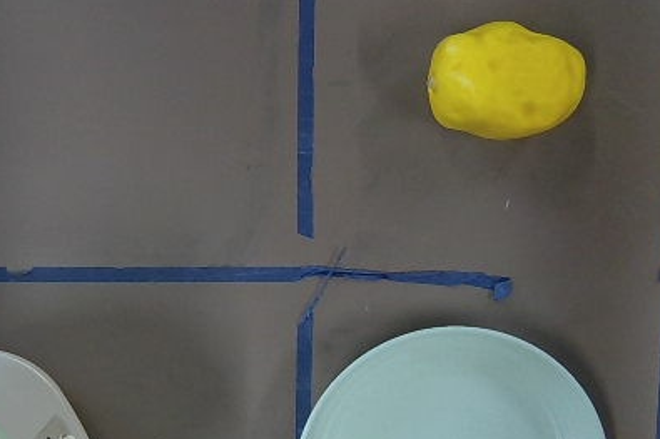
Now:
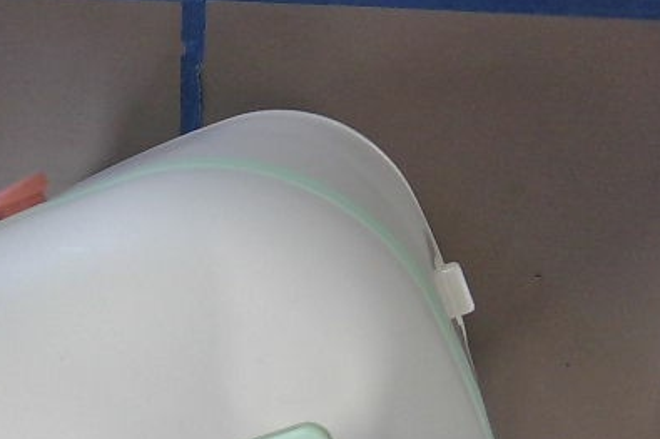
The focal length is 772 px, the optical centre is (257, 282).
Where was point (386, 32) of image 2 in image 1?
[45, 296]
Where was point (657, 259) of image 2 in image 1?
[231, 423]
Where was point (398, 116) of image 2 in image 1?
[59, 346]
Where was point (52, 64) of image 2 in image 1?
out of view
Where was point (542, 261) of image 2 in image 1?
[162, 431]
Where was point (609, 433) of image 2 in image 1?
out of view
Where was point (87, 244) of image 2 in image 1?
out of view
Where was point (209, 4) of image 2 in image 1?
out of view
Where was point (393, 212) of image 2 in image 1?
[8, 406]
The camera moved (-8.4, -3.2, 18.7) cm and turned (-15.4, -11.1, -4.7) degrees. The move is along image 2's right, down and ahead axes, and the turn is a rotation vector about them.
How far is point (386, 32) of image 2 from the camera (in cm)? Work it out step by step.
In image 1: (45, 296)
Lens distortion: small
Corrected for the turn = (45, 296) rotated by (15.4, 11.1, 4.7) degrees = (204, 75)
Disparity in x = 204 - 386 = -182 px
Pixels from centre = 204 - 257 = -53 px
Depth = (focal length × move right - pixels from centre × move ahead) / disparity = (772 × (-8.4) - (-53) × 18.7) / (-182) = (-6484.8 - (-991.1)) / (-182) = -5493.7 / (-182) = 30.2 cm
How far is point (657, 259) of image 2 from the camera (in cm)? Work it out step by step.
In image 1: (231, 423)
Lens distortion: small
Corrected for the turn = (231, 423) rotated by (15.4, 11.1, 4.7) degrees = (379, 217)
Disparity in x = 379 - 657 = -278 px
Pixels from centre = 379 - 257 = 122 px
Depth = (focal length × move right - pixels from centre × move ahead) / disparity = (772 × (-8.4) - 122 × 18.7) / (-278) = (-6484.8 - 2281.4) / (-278) = -8766.2 / (-278) = 31.5 cm
